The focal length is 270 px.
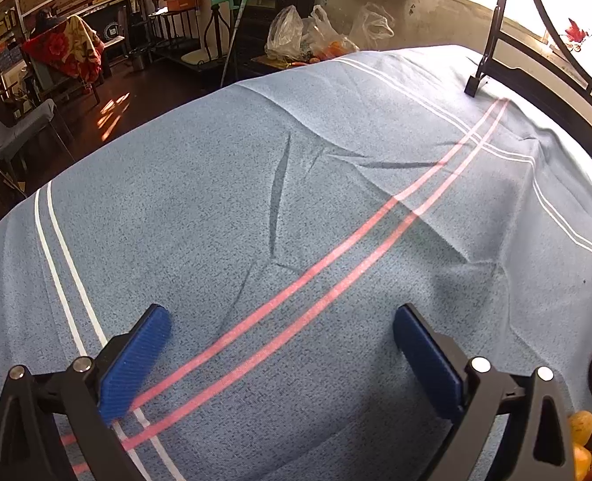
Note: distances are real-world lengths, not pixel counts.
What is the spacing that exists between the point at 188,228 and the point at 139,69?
325.8 cm

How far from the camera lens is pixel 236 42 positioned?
127.2 centimetres

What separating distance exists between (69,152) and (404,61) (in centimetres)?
218.6

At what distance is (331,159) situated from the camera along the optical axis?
6.43 inches

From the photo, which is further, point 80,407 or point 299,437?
point 299,437

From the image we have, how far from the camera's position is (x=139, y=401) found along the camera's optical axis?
0.084 meters

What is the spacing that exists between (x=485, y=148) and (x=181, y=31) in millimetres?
3009

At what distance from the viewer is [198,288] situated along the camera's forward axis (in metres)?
0.114

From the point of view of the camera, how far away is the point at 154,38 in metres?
2.310

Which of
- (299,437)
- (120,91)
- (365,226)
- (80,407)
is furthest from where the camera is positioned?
(120,91)

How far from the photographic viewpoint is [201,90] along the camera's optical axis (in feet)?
5.764

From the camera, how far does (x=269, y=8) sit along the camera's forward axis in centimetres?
100.7

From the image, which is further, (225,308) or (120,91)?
(120,91)

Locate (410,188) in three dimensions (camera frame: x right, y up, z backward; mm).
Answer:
(70, 31, -153)

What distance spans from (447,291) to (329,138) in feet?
0.401

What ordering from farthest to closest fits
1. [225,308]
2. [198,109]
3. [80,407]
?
[198,109] → [225,308] → [80,407]

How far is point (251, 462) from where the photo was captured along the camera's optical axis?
2.96 inches

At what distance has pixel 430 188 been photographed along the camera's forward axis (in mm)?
154

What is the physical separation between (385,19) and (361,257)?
1.066 metres

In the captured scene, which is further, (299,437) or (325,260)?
(325,260)

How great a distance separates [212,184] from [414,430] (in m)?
0.159

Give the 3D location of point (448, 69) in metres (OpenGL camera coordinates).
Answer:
(0.229, 0.246, -0.293)

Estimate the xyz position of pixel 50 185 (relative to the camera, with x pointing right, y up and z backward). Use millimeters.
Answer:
(-185, 41, -139)
